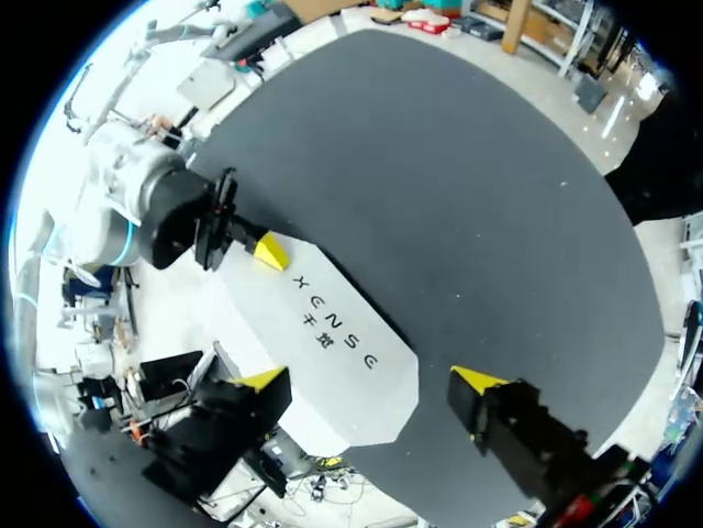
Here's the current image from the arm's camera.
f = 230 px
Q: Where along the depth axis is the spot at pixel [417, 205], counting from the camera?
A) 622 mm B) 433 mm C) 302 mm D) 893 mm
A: C
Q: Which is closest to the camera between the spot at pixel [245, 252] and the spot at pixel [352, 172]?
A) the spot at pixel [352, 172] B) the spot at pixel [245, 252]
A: B
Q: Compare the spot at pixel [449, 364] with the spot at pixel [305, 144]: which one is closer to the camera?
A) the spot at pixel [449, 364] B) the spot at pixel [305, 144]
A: A
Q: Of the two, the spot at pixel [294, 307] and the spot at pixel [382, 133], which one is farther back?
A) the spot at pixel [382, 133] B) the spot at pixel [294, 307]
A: A
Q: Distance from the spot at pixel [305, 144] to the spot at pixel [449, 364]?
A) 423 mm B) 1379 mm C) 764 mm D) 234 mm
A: A
